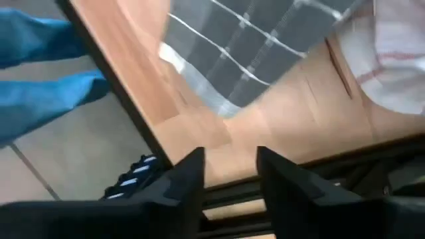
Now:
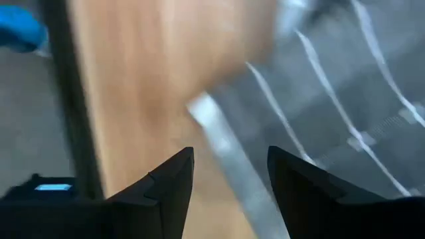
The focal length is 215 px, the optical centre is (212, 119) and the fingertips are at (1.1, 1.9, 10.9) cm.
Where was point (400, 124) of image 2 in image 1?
out of view
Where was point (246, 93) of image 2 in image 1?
[177, 30]
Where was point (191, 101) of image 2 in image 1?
[158, 51]
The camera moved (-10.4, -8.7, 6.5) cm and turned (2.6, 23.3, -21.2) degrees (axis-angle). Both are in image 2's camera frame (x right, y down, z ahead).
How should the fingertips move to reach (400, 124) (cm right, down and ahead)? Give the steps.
Same point in image 1: out of view, so can't triangulate
Depth by eye ≈ 12.4 cm
Right of the camera ≈ 11.0 cm
Down from the camera ≈ 0.3 cm
From the fingertips = (right, down, depth) - fingertips = (11.0, 0.3, 12.4) - (1.1, 1.9, 10.9) = (9.9, -1.6, 1.5) cm
Is that point where the fingertips would close? no
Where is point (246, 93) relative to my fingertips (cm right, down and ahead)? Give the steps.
Same point in image 1: (177, 30)
Lens distortion: small
Without the rotation = (177, 30) rotated by (-2.6, -23.3, 21.2) degrees = (119, 6)
Shift in x = 119 - 246 = -127 px
Pixels from centre = 119 - 212 = -93 px
Depth = (focal length * move right - pixels from centre * move ahead) / shift = (215 * (-10.4) - (-93) * 6.5) / (-127) = (-2236 - (-604.5)) / (-127) = -1631.5 / (-127) = 12.8 cm
Right of the camera = (x - centre x) * depth / focal length = (246 - 212) * 12.8 / 215 = 2.0 cm
Down from the camera = (y - centre y) * depth / focal length = (93 - 119) * 12.8 / 215 = -1.5 cm
From the fingertips = (right, down, depth) - fingertips = (2.0, -1.5, 12.8) - (1.1, 1.9, 10.9) = (0.9, -3.4, 1.9) cm
Is that point where the fingertips would close? no
